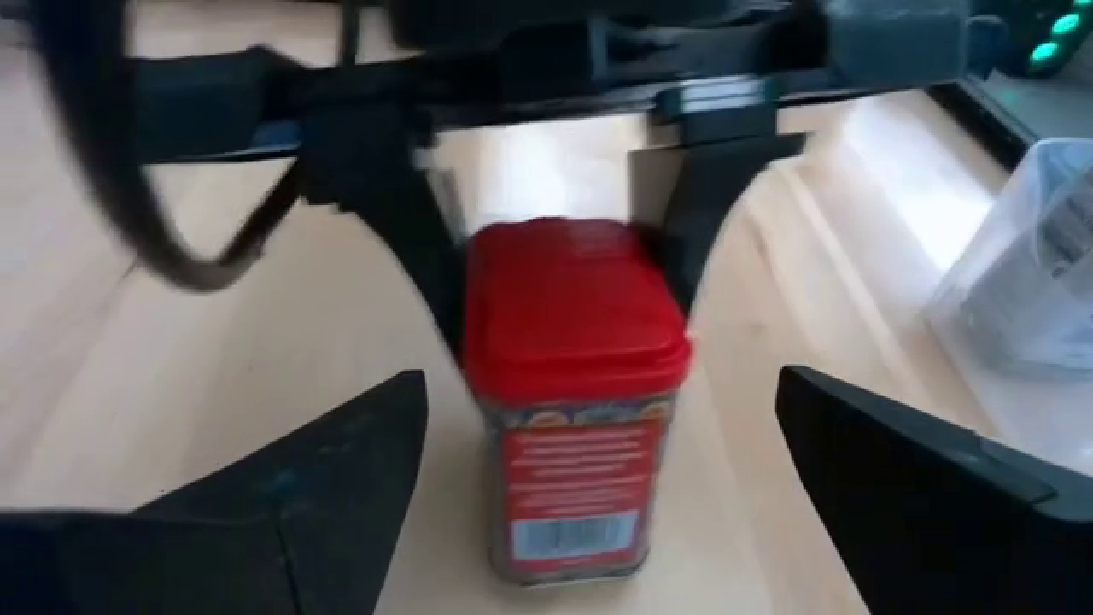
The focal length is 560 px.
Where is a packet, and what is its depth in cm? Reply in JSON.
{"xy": [572, 402], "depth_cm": 11.4}
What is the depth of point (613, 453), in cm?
12.5
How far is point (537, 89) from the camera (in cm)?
11.5
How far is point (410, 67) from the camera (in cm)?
12.0
